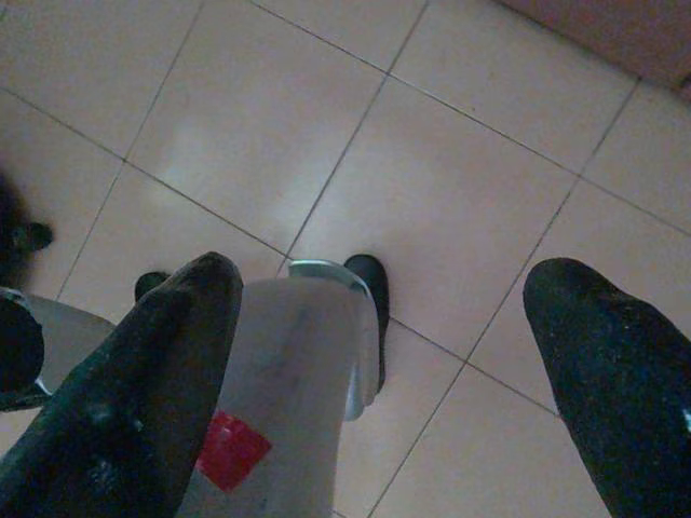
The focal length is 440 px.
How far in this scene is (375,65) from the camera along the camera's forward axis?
1.933ft

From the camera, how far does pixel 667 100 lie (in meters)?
0.541

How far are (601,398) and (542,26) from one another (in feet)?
2.020

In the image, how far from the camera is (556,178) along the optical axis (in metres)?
0.566

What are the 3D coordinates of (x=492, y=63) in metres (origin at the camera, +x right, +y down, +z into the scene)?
(0.196, -0.250, 0.569)

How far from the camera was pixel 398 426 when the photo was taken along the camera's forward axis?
24.39 inches

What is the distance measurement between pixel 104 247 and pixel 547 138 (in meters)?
0.657

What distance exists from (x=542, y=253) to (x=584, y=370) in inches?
21.88

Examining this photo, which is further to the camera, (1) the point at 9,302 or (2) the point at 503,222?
(2) the point at 503,222

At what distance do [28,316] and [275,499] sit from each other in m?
0.350

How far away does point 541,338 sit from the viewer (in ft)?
0.307

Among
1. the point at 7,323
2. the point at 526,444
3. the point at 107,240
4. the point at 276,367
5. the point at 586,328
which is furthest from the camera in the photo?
the point at 107,240

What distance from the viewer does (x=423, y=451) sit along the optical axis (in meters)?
0.616

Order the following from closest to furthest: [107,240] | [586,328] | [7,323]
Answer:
[586,328] < [7,323] < [107,240]

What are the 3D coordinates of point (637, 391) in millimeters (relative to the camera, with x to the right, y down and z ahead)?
(43, 20, 63)

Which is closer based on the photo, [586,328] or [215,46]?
[586,328]

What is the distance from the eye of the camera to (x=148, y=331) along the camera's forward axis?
6.5 cm

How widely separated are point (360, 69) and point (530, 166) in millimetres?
263

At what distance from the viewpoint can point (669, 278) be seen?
557 mm

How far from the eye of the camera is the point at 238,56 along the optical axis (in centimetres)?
61.4

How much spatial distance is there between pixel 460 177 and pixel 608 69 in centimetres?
22.6

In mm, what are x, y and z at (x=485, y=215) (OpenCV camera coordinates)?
(190, -51, 583)

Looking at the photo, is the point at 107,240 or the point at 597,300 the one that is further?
the point at 107,240
